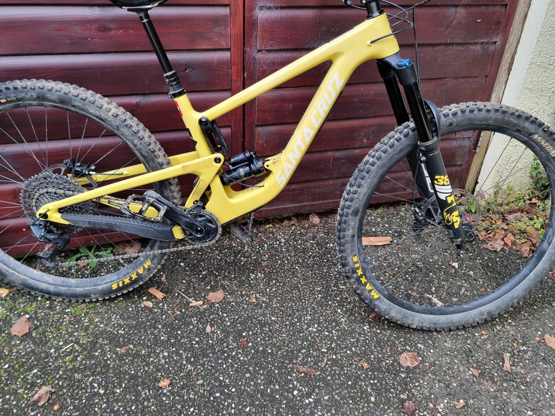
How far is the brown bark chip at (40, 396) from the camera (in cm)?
118.9
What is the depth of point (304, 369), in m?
1.274
